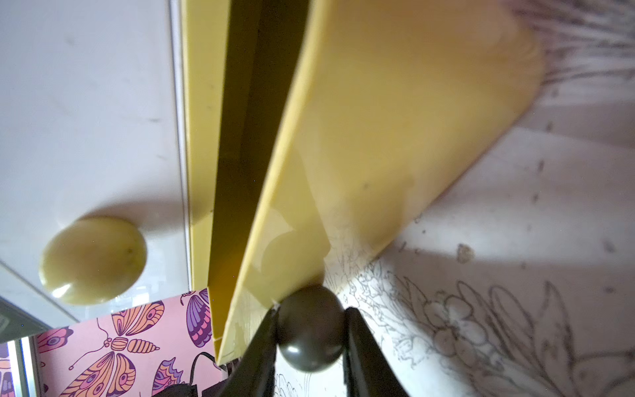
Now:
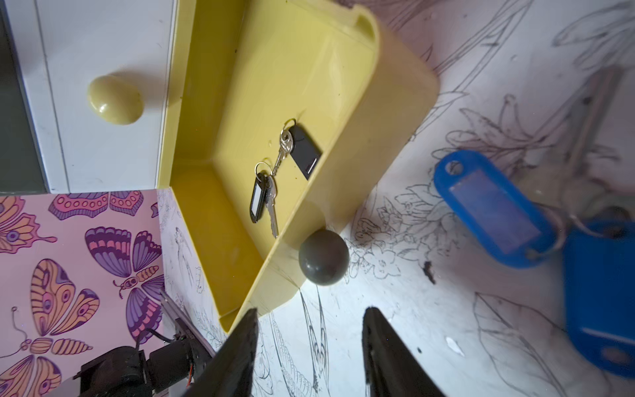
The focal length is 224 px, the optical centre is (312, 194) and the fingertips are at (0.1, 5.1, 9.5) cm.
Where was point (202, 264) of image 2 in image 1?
out of view
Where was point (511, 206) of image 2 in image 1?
out of view
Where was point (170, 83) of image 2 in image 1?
[190, 199]
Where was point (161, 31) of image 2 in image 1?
[159, 136]
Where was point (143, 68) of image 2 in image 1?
[138, 194]
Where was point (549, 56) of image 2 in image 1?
out of view
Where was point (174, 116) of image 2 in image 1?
[204, 232]
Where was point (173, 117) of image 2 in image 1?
[202, 234]
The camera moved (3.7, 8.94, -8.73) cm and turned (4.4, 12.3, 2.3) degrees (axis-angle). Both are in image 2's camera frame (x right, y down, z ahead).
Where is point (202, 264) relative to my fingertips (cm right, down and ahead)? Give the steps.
Same point in image 1: out of view, so can't triangulate
Depth by eye ≈ 19.2 cm
Right of the camera ≈ -9.5 cm
Down from the camera ≈ 5.6 cm
From the fingertips = (right, down, depth) − fingertips = (-9.5, 5.6, 19.2) − (0.1, 5.1, 9.5) = (-9.6, 0.5, 9.7) cm
Between the fingers? no
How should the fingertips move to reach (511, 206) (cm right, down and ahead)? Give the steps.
Same point in image 1: out of view, so can't triangulate
Depth by eye ≈ 8.6 cm
Right of the camera = (x − centre x) × depth ÷ focal length = (511 − 312) × 8.6 ÷ 224 = 7.6 cm
Down from the camera = (y − centre y) × depth ÷ focal length = (206 − 194) × 8.6 ÷ 224 = 0.5 cm
From the fingertips = (right, down, depth) − fingertips = (7.6, 0.5, 8.6) − (0.1, 5.1, 9.5) = (7.5, -4.6, -0.9) cm
Between the fingers? no
